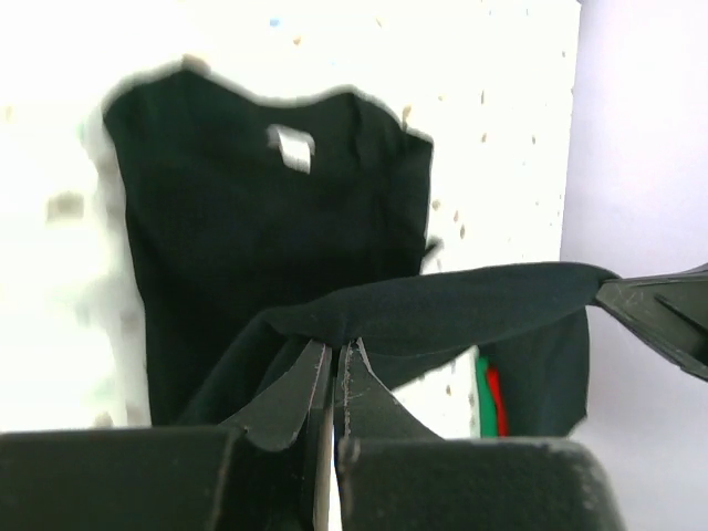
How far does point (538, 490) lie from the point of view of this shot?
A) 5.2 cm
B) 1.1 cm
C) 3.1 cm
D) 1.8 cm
C
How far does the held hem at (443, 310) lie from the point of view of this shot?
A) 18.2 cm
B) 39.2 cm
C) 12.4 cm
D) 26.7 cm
A
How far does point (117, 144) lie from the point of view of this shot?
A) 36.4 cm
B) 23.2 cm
B
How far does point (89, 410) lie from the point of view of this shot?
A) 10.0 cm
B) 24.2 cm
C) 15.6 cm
B
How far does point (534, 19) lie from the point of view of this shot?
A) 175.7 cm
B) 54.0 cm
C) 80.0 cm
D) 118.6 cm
B
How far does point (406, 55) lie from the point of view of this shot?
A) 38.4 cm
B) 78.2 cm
A
